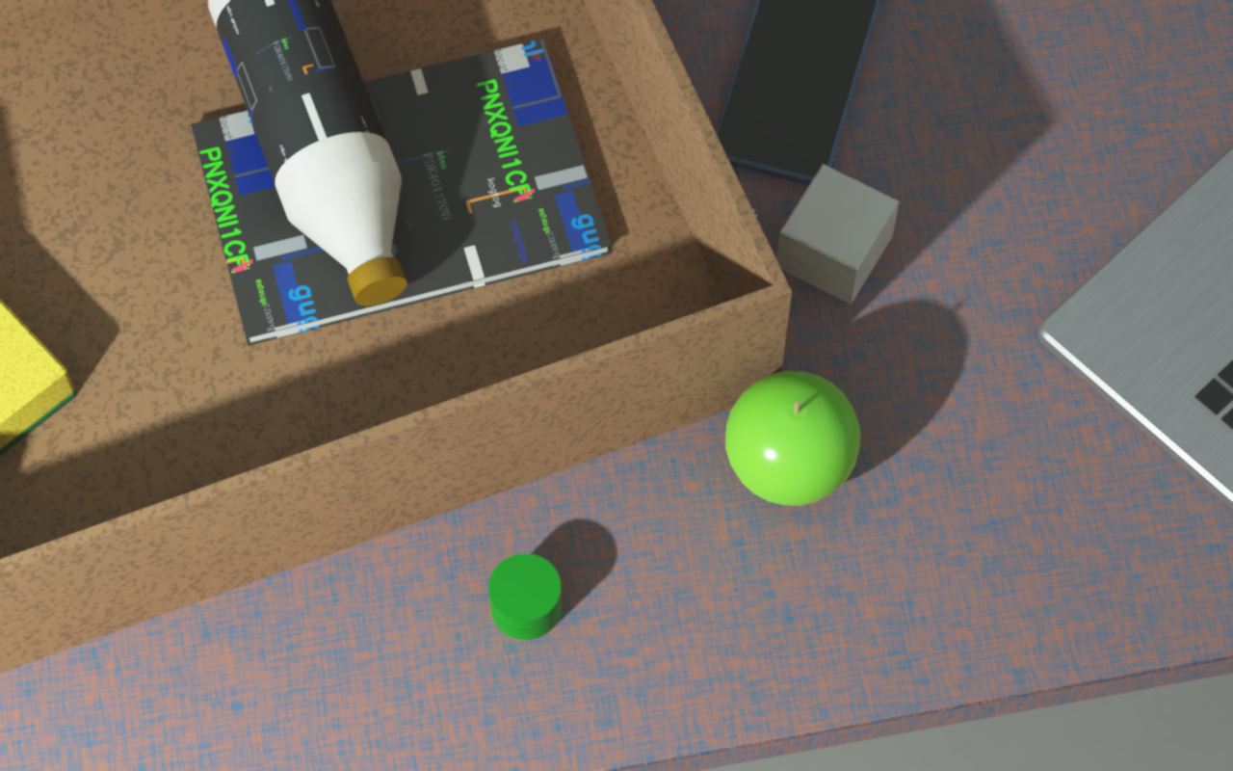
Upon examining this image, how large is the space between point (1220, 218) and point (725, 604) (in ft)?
1.204

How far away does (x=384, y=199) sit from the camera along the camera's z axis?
147.3 centimetres

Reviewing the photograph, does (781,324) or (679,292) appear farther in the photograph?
(679,292)

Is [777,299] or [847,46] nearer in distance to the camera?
[777,299]

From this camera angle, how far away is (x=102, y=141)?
61.28 inches

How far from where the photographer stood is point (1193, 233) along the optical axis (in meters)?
1.521

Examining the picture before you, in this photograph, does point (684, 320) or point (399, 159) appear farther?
point (399, 159)

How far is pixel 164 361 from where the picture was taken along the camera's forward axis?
4.904ft

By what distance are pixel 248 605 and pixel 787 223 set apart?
36.3cm

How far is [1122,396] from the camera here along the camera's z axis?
4.845 ft

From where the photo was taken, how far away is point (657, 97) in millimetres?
1497

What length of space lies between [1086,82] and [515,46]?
1.104 ft

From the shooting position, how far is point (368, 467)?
1371 mm

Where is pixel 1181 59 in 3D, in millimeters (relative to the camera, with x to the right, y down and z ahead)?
(334, -193, 1586)

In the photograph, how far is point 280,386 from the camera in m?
1.488

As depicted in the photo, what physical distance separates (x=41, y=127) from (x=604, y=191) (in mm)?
330

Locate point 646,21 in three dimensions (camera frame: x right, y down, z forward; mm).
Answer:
(16, -198, 1457)
